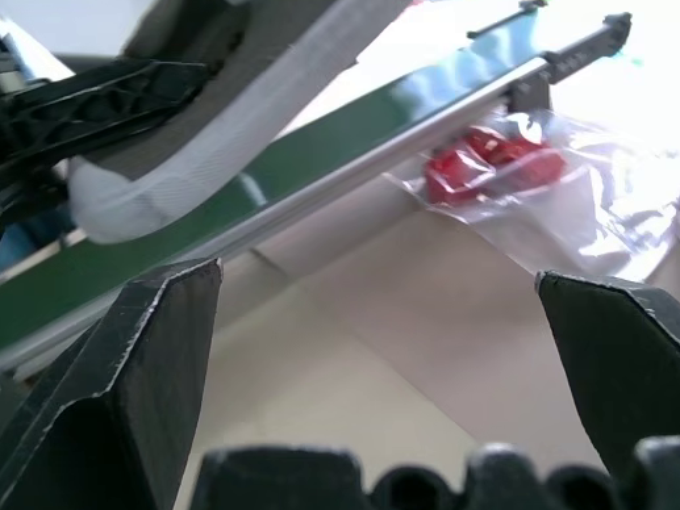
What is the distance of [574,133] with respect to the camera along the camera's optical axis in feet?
1.328

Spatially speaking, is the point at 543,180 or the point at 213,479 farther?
the point at 543,180

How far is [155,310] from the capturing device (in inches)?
2.77

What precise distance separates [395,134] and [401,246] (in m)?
0.084

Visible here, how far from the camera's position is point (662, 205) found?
34.6 centimetres

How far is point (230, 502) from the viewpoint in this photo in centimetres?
4.6

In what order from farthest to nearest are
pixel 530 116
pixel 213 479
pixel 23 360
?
pixel 530 116
pixel 23 360
pixel 213 479

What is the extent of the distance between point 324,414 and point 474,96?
0.265 metres

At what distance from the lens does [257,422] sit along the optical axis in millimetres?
308

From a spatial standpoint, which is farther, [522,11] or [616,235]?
[522,11]

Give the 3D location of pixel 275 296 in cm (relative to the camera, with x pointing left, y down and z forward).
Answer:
(4.8, 3.1, 39.1)

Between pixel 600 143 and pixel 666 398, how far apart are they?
0.380 metres

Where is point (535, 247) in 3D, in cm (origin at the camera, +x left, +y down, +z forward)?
(-13.0, -0.5, 34.3)

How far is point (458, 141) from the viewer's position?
407 millimetres

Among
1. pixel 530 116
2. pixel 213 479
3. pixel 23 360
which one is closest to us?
pixel 213 479

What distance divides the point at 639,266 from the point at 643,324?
0.284m

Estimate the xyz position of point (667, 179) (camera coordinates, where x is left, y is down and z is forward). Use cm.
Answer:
(-23.2, -5.4, 36.1)

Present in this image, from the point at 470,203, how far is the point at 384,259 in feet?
0.247

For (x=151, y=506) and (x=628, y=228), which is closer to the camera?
(x=151, y=506)

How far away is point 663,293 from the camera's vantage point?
0.248ft

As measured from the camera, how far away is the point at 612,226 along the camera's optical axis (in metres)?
0.340

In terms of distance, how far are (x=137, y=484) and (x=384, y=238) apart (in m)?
0.351

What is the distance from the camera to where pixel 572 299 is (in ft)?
0.296
